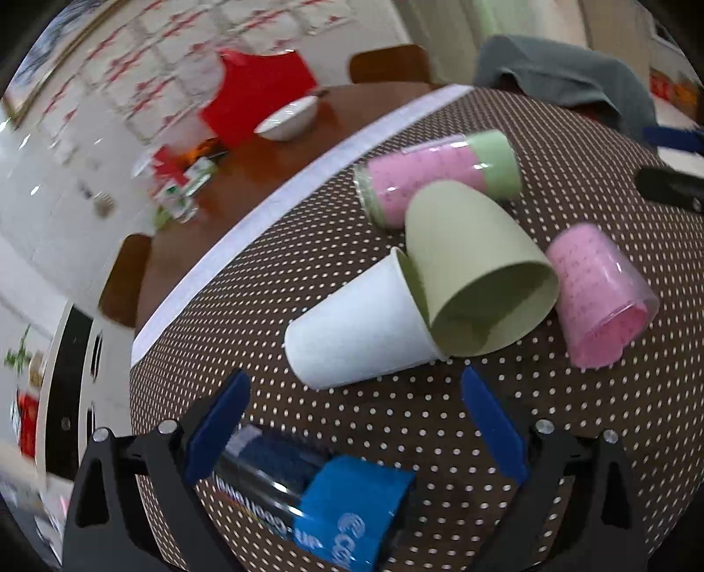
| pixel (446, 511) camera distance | 4.6 inches. |
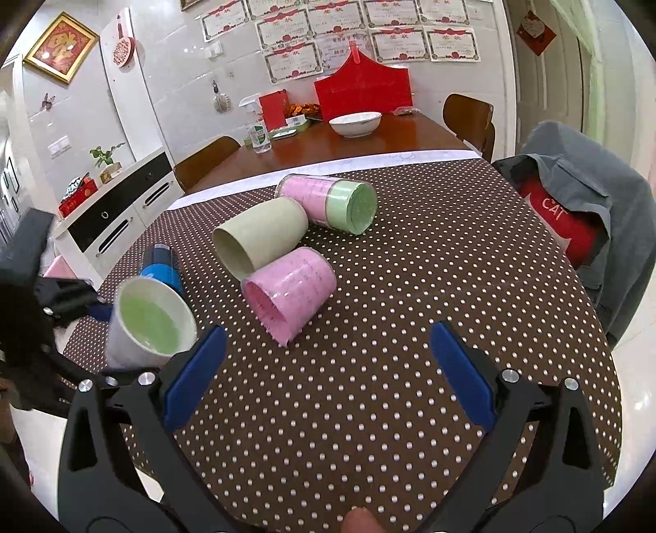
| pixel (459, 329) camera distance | 7.5 inches. |
